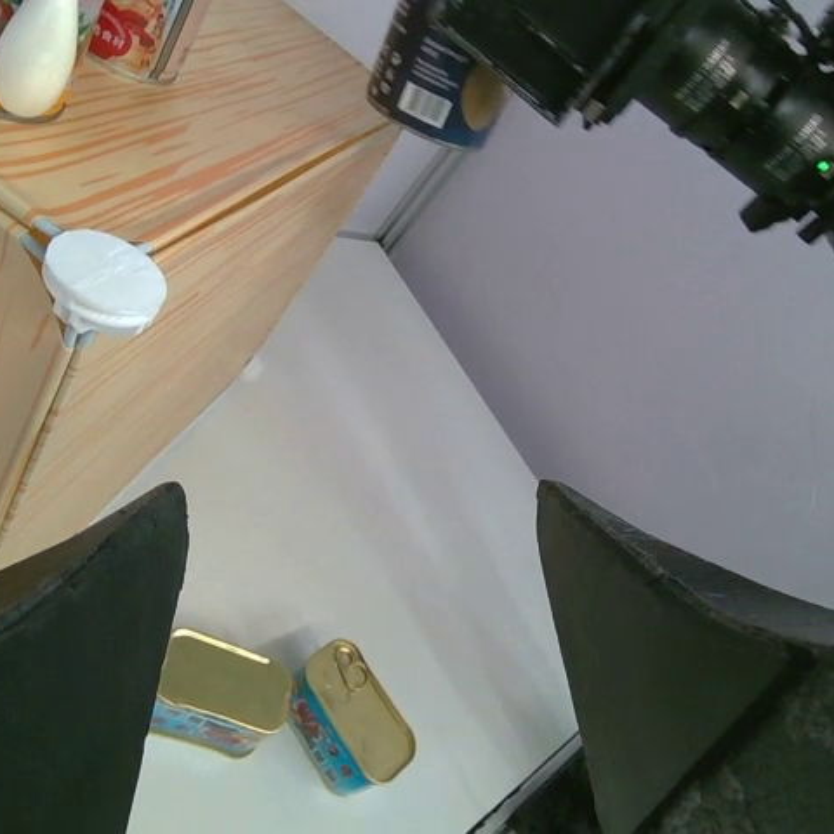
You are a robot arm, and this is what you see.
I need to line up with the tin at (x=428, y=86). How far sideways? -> 32 millimeters to the right.
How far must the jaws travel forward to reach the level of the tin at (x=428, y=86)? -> 257 millimeters.
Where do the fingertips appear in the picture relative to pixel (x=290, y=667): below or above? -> Above.
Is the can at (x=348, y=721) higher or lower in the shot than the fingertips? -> Lower.
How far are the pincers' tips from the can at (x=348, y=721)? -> 379 millimeters.
